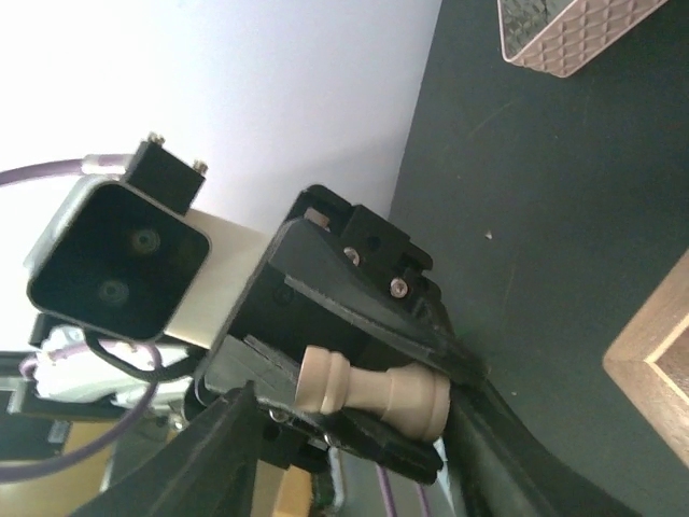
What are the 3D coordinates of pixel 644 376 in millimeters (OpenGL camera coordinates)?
(154, -59, -211)

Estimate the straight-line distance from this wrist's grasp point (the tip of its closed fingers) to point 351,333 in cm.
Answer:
5.5

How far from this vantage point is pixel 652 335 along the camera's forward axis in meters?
0.209

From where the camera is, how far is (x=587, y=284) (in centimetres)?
27.8

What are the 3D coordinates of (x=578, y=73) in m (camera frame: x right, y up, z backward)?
(0.173, 0.135, -0.302)

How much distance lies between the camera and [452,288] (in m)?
0.443

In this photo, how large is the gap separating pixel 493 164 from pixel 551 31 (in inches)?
5.44

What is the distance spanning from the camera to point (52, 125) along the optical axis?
567mm

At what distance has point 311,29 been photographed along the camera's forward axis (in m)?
0.580

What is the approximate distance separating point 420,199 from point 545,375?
28.8cm

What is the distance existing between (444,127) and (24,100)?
0.544 meters

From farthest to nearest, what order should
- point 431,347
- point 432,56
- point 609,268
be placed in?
point 432,56
point 609,268
point 431,347

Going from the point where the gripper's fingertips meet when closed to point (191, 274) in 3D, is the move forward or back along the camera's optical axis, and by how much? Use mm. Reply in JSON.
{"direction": "forward", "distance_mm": 48}

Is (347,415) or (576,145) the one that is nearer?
(347,415)

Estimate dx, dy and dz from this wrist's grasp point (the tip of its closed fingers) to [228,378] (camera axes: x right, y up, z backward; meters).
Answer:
(-0.038, -0.004, -0.037)

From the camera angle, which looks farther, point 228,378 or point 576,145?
point 576,145

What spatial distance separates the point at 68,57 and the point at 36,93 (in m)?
0.065

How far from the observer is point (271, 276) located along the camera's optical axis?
0.142 m

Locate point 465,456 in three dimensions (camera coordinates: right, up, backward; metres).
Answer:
(0.023, -0.037, -0.078)

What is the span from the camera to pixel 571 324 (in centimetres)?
28.8

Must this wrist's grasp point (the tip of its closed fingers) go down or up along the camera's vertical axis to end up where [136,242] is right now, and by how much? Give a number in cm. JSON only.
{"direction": "up", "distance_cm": 3.9}

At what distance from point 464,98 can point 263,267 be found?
0.394 metres

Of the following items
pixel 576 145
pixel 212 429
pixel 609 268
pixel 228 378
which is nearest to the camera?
pixel 212 429

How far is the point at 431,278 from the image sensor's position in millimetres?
491

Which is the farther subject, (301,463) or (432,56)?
(432,56)

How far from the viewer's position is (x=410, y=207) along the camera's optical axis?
1.862 ft

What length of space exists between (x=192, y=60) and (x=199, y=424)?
0.604 metres
